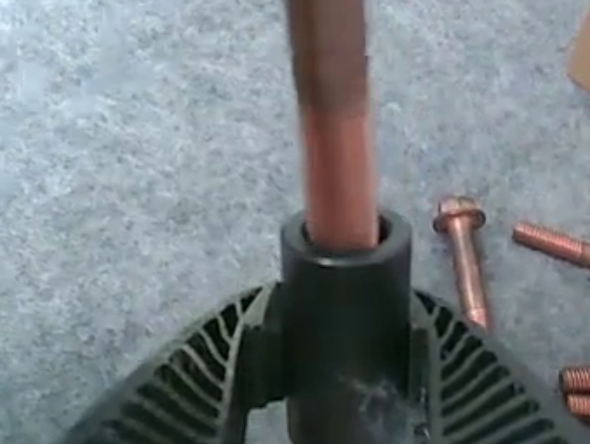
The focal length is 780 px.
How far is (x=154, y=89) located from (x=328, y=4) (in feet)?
0.81

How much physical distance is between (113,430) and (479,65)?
0.29 metres

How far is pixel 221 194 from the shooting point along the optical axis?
31.6 centimetres

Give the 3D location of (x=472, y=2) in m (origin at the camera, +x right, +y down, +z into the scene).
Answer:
(0.088, -0.109, 0.377)

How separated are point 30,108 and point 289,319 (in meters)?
0.25

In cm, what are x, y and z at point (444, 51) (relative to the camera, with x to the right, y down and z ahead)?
(7.0, -8.0, 35.9)

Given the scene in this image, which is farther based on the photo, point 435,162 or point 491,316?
point 435,162

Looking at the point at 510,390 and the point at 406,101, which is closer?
the point at 510,390

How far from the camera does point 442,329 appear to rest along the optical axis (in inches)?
4.69

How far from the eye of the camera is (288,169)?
0.32 metres

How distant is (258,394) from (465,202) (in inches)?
7.33

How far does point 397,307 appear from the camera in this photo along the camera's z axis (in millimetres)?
121

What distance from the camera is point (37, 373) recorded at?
278 millimetres

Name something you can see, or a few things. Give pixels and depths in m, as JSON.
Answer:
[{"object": "sleeve", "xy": [343, 359], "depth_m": 0.122}]

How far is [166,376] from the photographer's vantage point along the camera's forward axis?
10.8 cm

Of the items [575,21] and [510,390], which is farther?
[575,21]

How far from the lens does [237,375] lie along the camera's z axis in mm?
111

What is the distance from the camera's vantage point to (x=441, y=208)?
11.70 inches
